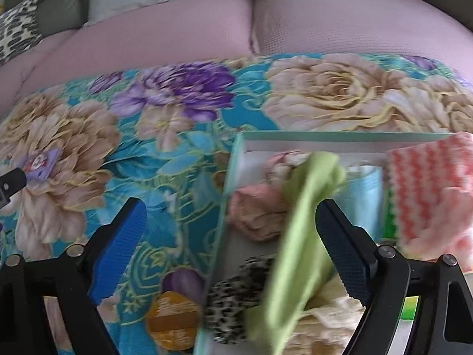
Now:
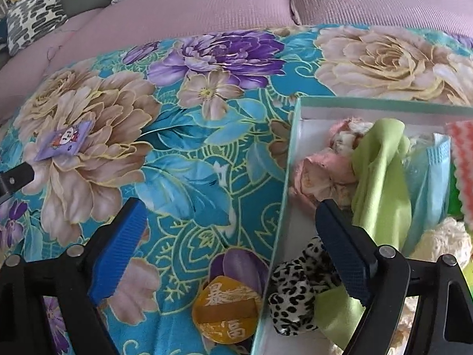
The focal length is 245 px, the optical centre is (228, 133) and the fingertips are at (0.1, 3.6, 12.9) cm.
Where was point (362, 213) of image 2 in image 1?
[284, 240]
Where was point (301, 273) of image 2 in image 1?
[230, 290]
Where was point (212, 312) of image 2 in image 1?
[162, 322]
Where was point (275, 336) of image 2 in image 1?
[216, 344]
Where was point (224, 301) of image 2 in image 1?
[172, 312]
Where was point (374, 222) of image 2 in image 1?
[294, 248]
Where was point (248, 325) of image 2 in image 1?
[192, 334]
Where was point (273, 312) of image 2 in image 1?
[208, 323]
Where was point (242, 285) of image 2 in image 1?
[187, 299]
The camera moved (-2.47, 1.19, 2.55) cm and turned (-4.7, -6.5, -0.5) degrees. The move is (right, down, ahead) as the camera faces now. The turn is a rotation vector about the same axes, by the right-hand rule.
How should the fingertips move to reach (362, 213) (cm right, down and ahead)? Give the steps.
Match in image 1: (284, 240)
Lens distortion: too large to triangulate
Estimated depth ≈ 11.9 cm
Right of the camera ≈ 7.6 cm
Down from the camera ≈ 4.5 cm
From the fingertips = (right, down, depth) - fingertips = (7.6, 4.5, 11.9) - (0.1, 3.6, 12.9) = (7.5, 0.9, -1.0) cm
If I closed now, would that point be between the fingertips? no
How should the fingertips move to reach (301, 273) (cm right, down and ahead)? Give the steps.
Match in image 1: (230, 290)
Lens distortion: too large to triangulate
Estimated depth ≈ 11.6 cm
Right of the camera ≈ 4.0 cm
Down from the camera ≈ 7.8 cm
From the fingertips = (right, down, depth) - fingertips = (4.0, 7.8, 11.6) - (0.1, 3.6, 12.9) = (3.9, 4.2, -1.3) cm
If I closed now, would that point be between the fingertips? no
